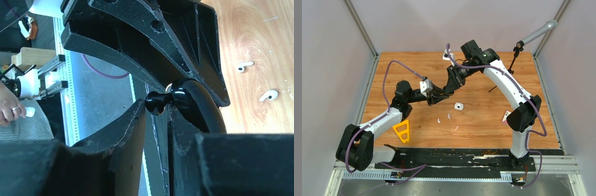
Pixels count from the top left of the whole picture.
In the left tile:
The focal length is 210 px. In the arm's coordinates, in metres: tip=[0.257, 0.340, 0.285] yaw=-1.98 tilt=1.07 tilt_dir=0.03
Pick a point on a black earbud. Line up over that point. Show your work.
Black earbud: pixel (155, 102)
Spot straight below the gripper: (257, 93)
Offset right in the image ≈ 0.008 m (measured parallel to the ground, though from here the point appears left of the landing spot)
Offset up in the image ≈ 0.001 m
Image right, in the arm's axes = (cos(yaw), sin(yaw)) = (cos(-1.98), sin(-1.98)) = (-0.398, -0.917)
Image up, in the arm's axes = (-sin(yaw), cos(yaw)) = (0.917, -0.398)
Move = offset right * image right + offset up * image up = 0.008 * (-0.398, -0.917) + 0.001 * (0.917, -0.398) = (-0.002, -0.008) m
Target = tip + move = (0.257, 0.340) + (-0.002, -0.008) = (0.255, 0.332) m
Length of the move = sqrt((-0.002)^2 + (-0.008)^2) = 0.008 m
Lined up before moving (within 0.02 m)? 0.008 < 0.02, so yes
